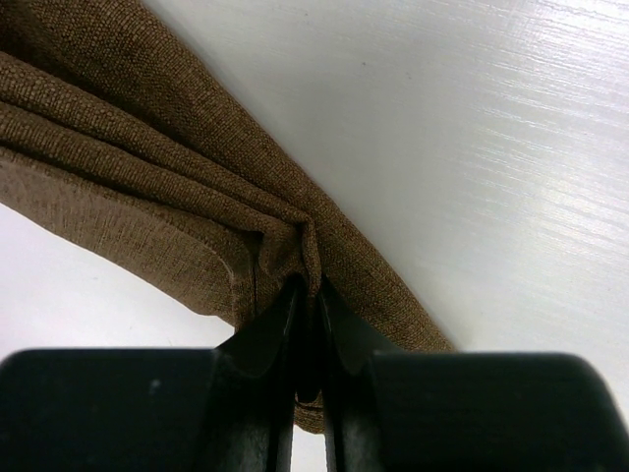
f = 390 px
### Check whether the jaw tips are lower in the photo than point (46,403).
No.

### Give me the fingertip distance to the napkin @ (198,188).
5.4 cm in a straight line.

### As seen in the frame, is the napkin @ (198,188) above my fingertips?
Yes.

